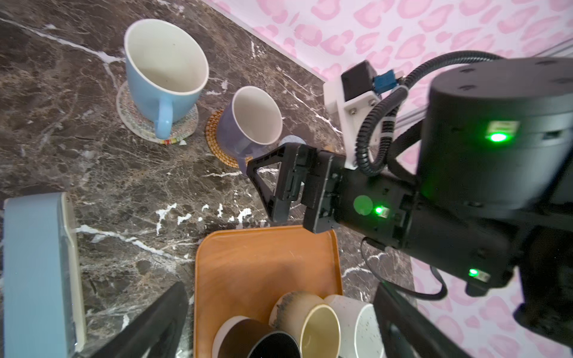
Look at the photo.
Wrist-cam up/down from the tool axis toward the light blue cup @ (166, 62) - up
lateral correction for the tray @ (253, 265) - left
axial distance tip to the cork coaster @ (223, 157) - 10.5 inches
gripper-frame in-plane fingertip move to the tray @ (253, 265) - left 1.6 inches and down 7.4 inches
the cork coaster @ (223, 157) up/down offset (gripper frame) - down 1.5 inches
